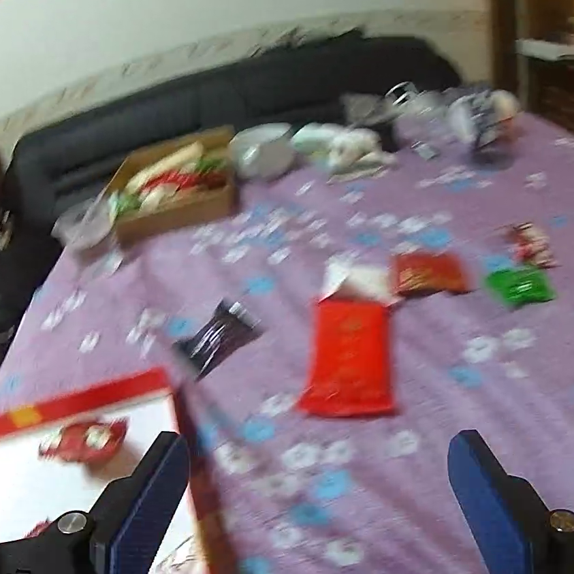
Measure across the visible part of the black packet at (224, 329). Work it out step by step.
True size: about 6.2 cm
Opposite edges: (186, 359), (247, 313)
Size in pixels = sqrt((247 - 186)^2 + (359 - 313)^2) = 76 px
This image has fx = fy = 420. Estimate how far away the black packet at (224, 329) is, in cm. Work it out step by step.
Distance = focal length * true size / size in pixels = 420 * 6.2 / 76 = 34.3 cm
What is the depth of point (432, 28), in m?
1.482
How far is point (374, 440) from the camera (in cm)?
25.0
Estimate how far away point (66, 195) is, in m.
1.305
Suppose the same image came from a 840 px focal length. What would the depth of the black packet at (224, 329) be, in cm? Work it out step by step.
Distance = focal length * true size / size in pixels = 840 * 6.2 / 76 = 68.5 cm
